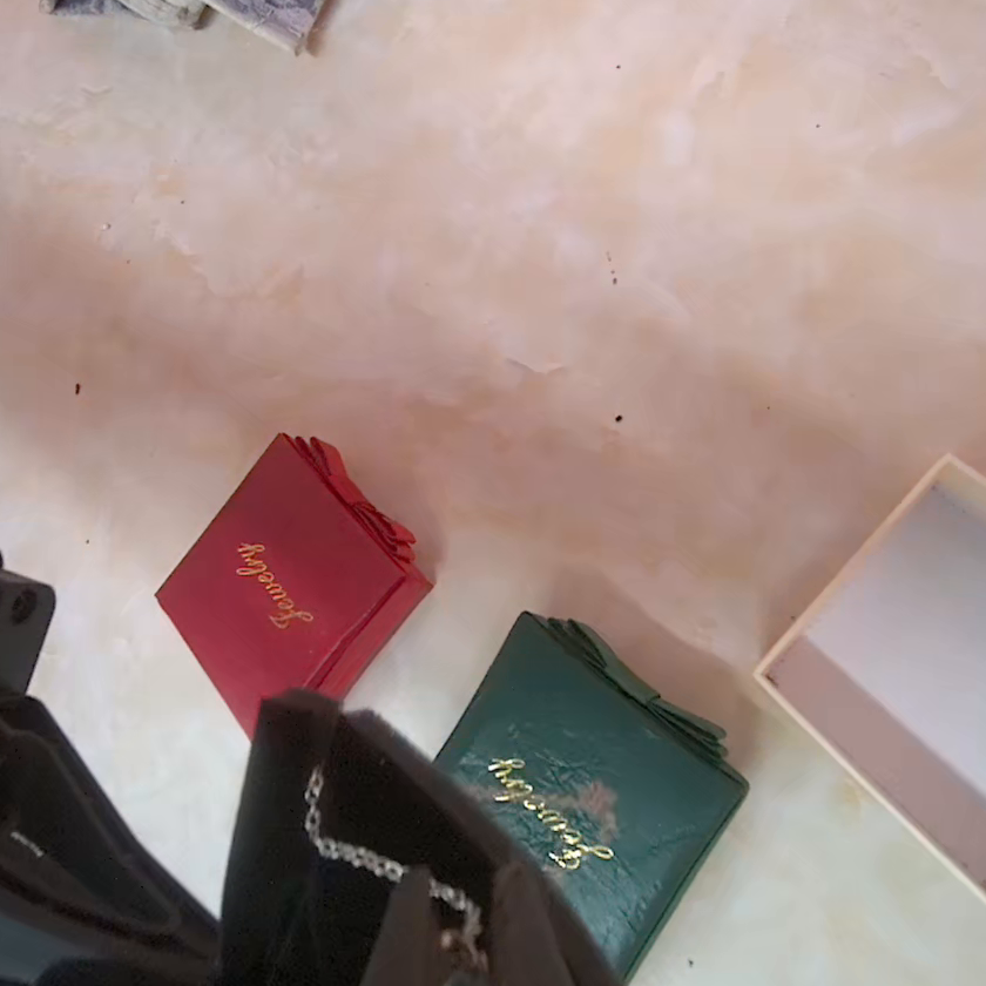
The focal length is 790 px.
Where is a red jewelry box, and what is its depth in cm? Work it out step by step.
Position in the image: (290, 594)
Edge pixels: (215, 685), (364, 499)
Apparent size = sqrt((364 - 215)**2 + (685 - 499)**2) = 238 px
Physical size ~ 8.8 cm
Depth = focal length * physical size / apparent size = 790 * 8.8 / 238 = 29.2 cm
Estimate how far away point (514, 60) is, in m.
0.363
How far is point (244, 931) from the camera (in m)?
0.108
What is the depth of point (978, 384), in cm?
25.9
